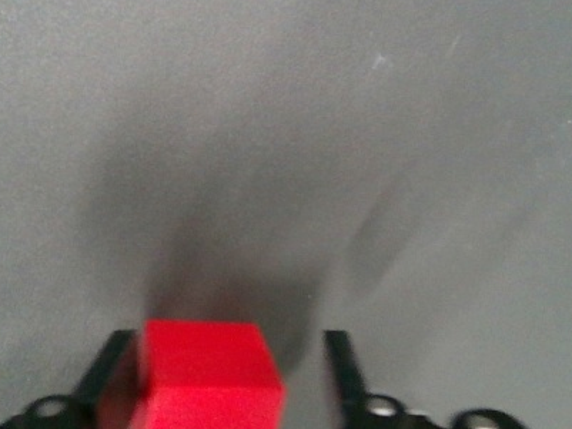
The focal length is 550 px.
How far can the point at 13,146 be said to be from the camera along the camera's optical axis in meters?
0.135

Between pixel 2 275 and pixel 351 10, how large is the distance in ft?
0.390

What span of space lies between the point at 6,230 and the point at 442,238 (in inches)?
5.12

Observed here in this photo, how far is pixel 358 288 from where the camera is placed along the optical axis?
0.583ft

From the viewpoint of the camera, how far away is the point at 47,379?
0.514 feet

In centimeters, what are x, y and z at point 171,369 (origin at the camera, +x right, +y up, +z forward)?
(-2.8, -3.8, 13.6)

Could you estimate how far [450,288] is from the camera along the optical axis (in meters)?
0.188

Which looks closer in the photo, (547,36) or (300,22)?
(300,22)

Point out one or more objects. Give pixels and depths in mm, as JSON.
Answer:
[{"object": "red cube", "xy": [210, 409], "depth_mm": 134}]

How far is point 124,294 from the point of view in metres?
0.156

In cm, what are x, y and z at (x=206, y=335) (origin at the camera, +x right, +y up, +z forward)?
(-2.2, -3.3, 15.5)

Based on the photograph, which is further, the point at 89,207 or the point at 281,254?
the point at 281,254

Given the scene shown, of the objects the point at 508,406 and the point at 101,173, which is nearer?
the point at 101,173

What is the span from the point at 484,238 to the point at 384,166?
1.82 inches

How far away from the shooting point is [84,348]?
15.7 centimetres

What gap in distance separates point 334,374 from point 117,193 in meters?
0.073

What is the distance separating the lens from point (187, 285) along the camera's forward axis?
0.527ft

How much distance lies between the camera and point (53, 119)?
13.6 centimetres
